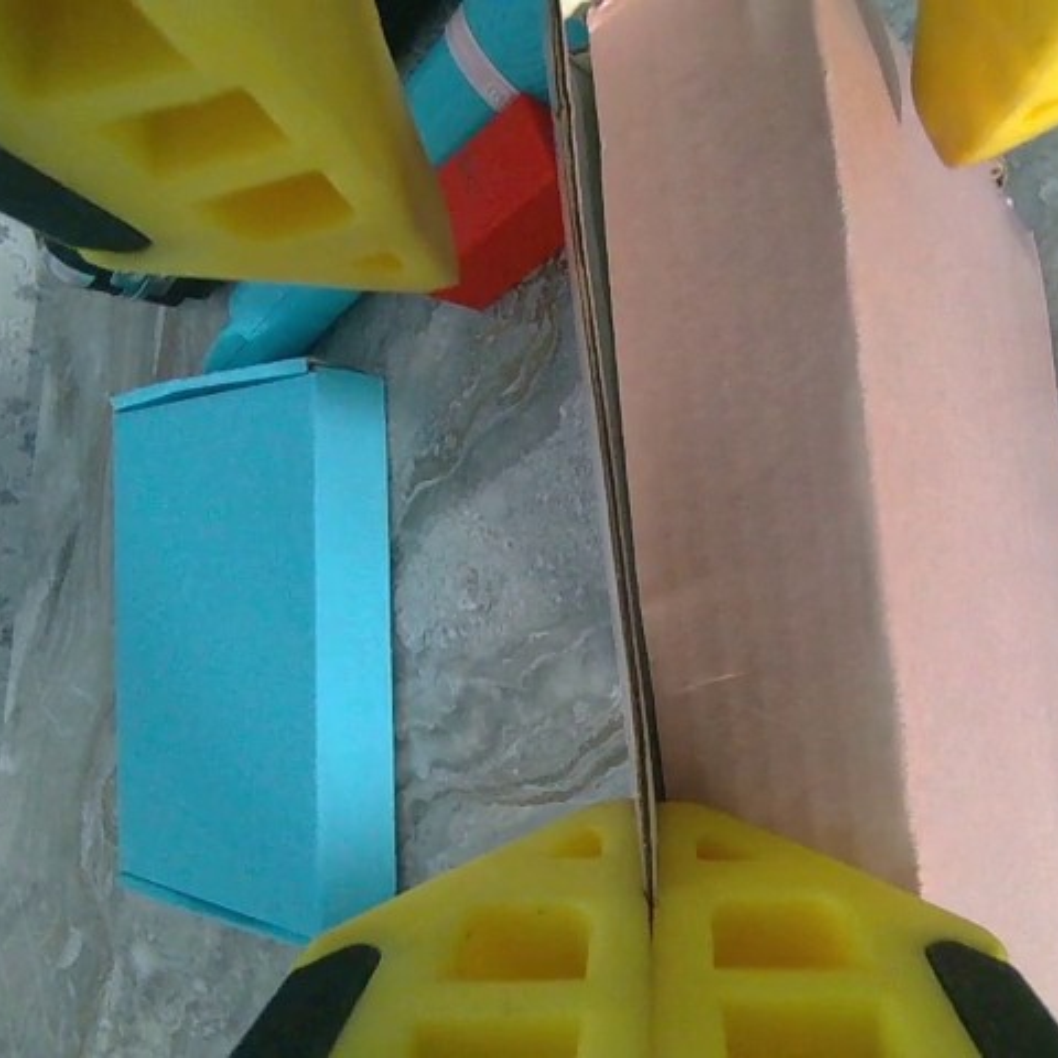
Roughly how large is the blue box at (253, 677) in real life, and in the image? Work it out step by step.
Physical span ≈ 19.9 cm
Edge pixels: (249, 369), (258, 931)
Apparent span = √((258 − 249)² + (931 − 369)²) = 562 px
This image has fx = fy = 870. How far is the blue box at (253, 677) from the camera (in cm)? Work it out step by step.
Depth = focal length × physical span / apparent span = 870 × 19.9 / 562 = 30.8 cm
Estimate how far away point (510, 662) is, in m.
0.281
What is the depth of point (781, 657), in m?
0.086
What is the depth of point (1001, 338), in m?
0.147
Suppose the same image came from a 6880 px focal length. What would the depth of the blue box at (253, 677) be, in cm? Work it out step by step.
Depth = focal length × physical span / apparent span = 6880 × 19.9 / 562 = 243.6 cm
